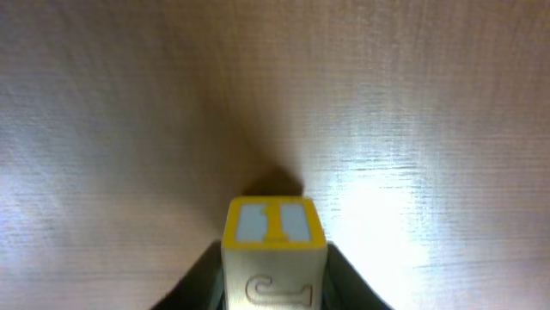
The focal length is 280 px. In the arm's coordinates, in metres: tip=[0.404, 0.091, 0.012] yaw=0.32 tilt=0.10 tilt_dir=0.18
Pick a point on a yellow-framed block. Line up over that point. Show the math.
Yellow-framed block: pixel (275, 249)
Going straight down, the gripper lands at: (271, 256)
Error right in the image ~ -0.001 m
Error up in the image ~ 0.017 m
Image right, in the arm's axes = (cos(yaw), sin(yaw)) = (cos(0.32), sin(0.32)) = (0.949, 0.315)
Image up, in the arm's axes = (-sin(yaw), cos(yaw)) = (-0.315, 0.949)
Move = error right * image right + error up * image up = -0.001 * (0.949, 0.315) + 0.017 * (-0.315, 0.949) = (-0.006, 0.016) m
Goal = tip + move = (0.404, 0.091) + (-0.006, 0.016) = (0.398, 0.107) m
Length of the move = sqrt((-0.006)**2 + 0.016**2) = 0.017 m
Already lined up (within 0.02 m)? 0.017 < 0.02, so yes
